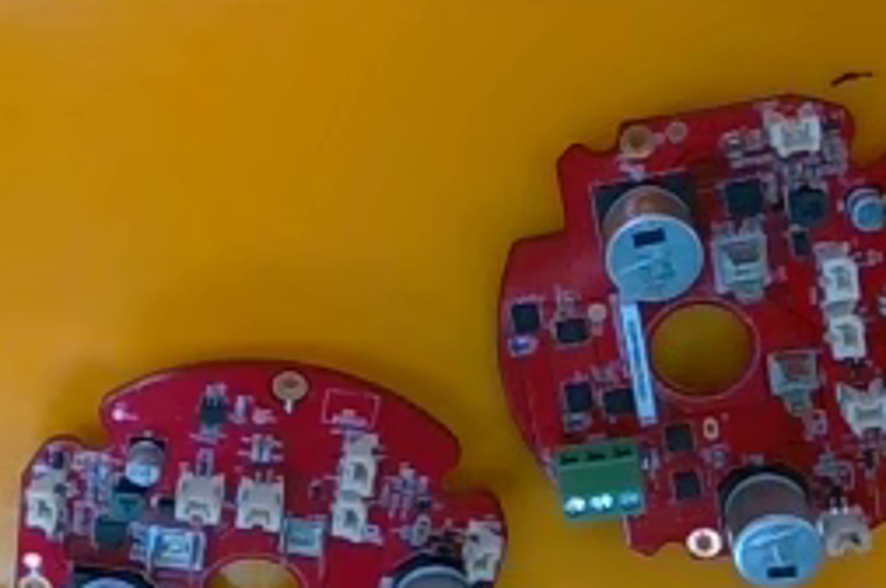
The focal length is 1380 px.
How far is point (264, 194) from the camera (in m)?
0.249
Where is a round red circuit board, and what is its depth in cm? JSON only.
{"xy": [327, 495], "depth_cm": 25.6}
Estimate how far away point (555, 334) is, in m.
0.256
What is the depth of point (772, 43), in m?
0.244
